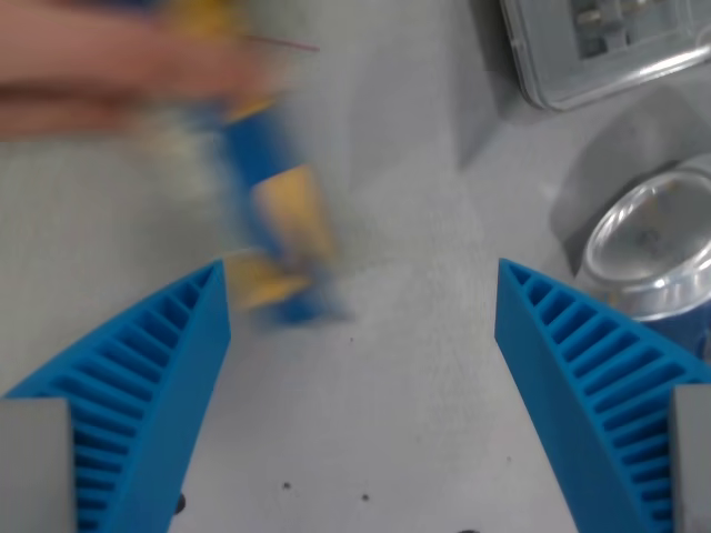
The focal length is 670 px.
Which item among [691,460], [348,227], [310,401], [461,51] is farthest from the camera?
[310,401]

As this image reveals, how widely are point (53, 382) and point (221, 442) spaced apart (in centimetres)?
20.4

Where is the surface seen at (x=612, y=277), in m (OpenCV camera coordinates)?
(0.082, 0.001, 0.219)

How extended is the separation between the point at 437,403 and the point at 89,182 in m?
0.164

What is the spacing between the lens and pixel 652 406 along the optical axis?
103mm

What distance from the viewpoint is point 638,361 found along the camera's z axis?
11.1 centimetres

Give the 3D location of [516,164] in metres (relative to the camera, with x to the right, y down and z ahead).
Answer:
(0.057, -0.040, 0.245)

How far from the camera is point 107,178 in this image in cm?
24.8

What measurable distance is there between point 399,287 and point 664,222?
0.319 ft

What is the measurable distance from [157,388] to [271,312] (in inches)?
6.24

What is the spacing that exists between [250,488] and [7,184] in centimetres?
16.2

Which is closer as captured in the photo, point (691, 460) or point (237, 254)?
point (691, 460)

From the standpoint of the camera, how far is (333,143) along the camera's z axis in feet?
0.795

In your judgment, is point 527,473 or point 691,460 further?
point 527,473

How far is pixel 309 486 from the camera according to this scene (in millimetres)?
304

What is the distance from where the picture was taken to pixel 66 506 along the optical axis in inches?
3.29

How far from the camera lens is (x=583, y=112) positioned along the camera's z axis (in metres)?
0.238

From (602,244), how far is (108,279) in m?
0.186

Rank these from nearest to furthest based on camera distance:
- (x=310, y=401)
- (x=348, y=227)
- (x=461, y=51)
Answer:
(x=461, y=51)
(x=348, y=227)
(x=310, y=401)

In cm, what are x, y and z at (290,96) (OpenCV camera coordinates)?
(-2.4, -6.2, 23.6)

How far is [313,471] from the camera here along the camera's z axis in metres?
0.301

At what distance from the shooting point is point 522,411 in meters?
0.288

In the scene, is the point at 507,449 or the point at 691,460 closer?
the point at 691,460
